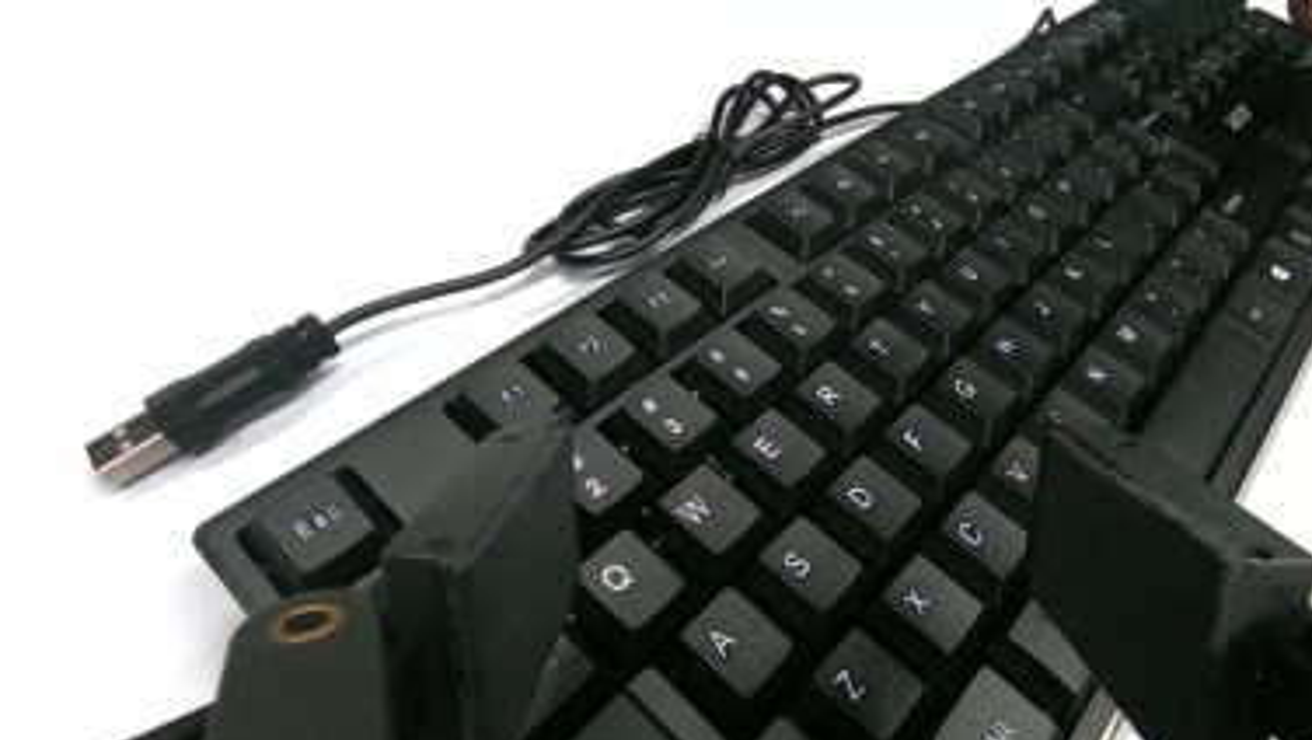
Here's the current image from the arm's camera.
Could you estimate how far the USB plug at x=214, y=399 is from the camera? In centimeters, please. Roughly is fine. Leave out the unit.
14
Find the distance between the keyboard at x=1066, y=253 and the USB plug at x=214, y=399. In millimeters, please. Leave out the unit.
195
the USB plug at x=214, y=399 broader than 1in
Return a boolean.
False
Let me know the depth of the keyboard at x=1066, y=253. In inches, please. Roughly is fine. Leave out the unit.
8
